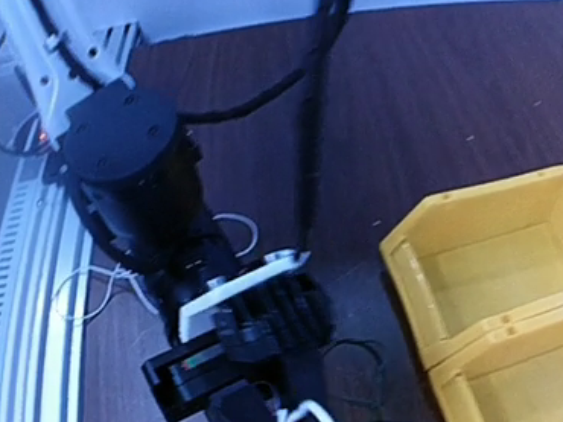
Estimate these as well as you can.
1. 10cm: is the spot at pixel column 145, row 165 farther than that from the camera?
yes
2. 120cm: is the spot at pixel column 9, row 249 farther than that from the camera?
no
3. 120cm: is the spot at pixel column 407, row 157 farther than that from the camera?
no
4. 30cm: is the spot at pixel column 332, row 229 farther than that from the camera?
yes
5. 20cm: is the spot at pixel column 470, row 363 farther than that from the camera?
yes
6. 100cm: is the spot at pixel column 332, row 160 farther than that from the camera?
no
